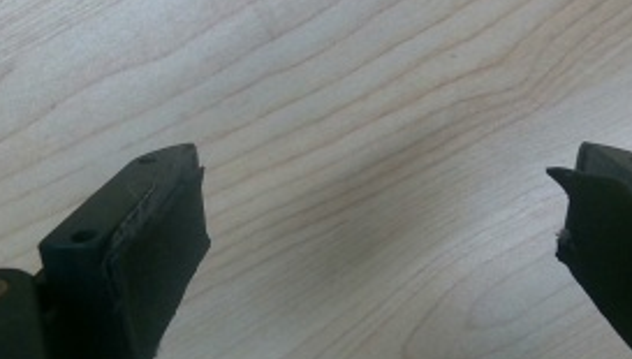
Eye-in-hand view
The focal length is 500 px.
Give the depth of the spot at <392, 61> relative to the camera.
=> ~14.6cm.
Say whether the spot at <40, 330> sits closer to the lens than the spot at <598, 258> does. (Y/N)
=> Y.
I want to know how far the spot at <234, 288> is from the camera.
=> ~15.0cm.
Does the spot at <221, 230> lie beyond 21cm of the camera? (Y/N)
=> N.
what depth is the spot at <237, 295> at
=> ~15.0cm.
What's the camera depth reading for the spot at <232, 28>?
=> ~14.8cm.
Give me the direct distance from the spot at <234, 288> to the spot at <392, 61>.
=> ~8.1cm.
